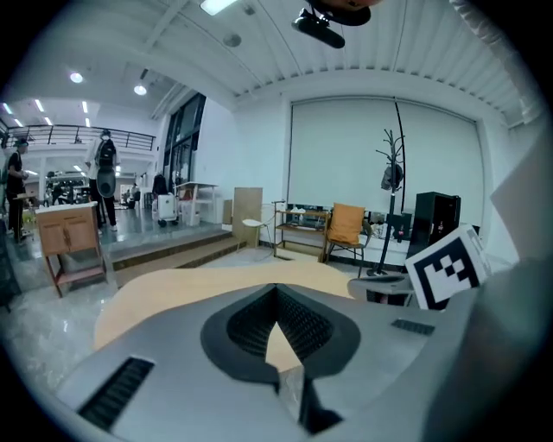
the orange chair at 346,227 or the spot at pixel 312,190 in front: The orange chair at 346,227.
